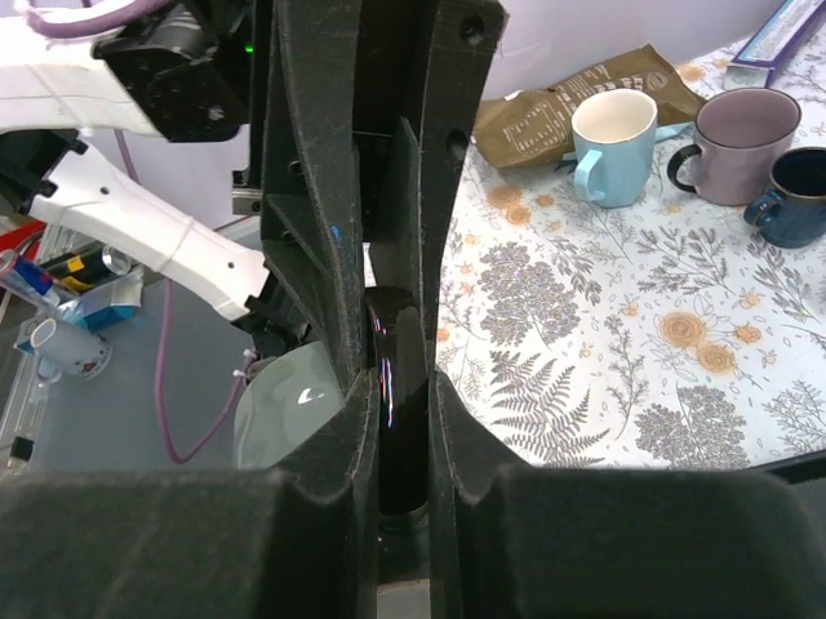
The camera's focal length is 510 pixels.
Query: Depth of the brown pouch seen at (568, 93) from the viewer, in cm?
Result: Approx. 62.3 cm
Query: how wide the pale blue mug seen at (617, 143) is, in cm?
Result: Approx. 8.1 cm
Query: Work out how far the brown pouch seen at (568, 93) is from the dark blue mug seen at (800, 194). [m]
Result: Approx. 0.278 m
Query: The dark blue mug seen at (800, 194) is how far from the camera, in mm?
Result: Approx. 479 mm
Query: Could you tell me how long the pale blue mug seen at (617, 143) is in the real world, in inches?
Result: Approx. 5.0 in
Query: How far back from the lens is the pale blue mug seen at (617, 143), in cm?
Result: Approx. 50.4 cm
